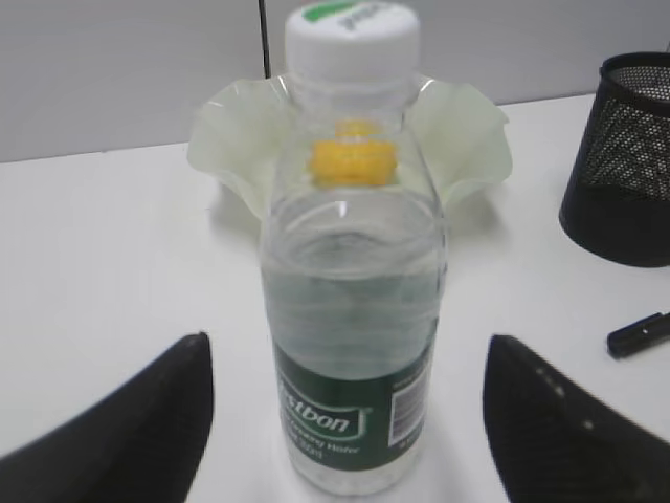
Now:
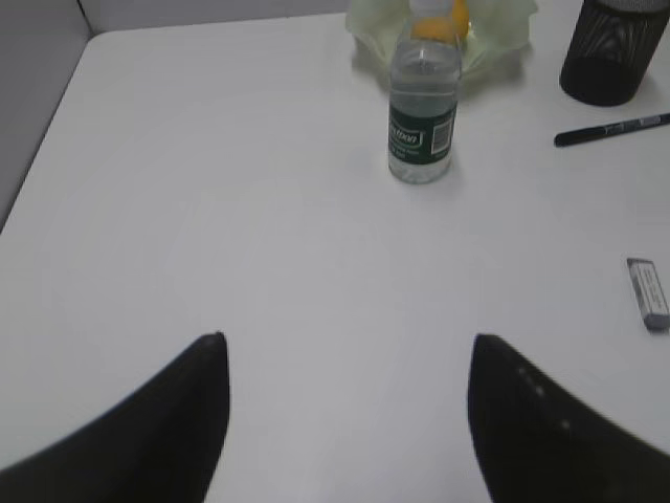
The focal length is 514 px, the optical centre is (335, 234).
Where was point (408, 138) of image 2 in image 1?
[329, 423]
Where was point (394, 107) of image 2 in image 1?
[283, 351]
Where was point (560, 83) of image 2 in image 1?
[564, 226]
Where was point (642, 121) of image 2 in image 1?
out of view
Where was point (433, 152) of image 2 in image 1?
[394, 441]
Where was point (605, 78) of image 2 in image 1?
[657, 221]
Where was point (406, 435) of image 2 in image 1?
out of view
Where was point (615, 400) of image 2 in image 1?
out of view
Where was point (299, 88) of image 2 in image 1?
[108, 274]
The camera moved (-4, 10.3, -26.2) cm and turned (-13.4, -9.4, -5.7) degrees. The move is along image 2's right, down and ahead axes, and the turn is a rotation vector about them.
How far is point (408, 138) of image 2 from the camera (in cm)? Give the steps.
Match in image 1: (329, 423)
Lens distortion: small
Without the rotation = (329, 423) rotated by (13.4, 9.4, 5.7) degrees = (400, 299)
Disparity in y = 299 - 138 = 161 px
Pixels from centre = 299 - 234 = 65 px
Depth = (focal length * move down - pixels from centre * move ahead) / disparity = (514 * 10.3 - 65 * (-26.2)) / 161 = (5294.2 - (-1703)) / 161 = 6997.2 / 161 = 43.5 cm
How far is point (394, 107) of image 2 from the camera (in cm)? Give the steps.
Match in image 1: (283, 351)
Lens distortion: small
Without the rotation = (283, 351) rotated by (13.4, 9.4, 5.7) degrees = (363, 227)
Disparity in y = 227 - 107 = 120 px
Pixels from centre = 227 - 234 = -7 px
Depth = (focal length * move down - pixels from centre * move ahead) / disparity = (514 * 10.3 - (-7) * (-26.2)) / 120 = (5294.2 - 183.4) / 120 = 5110.8 / 120 = 42.6 cm
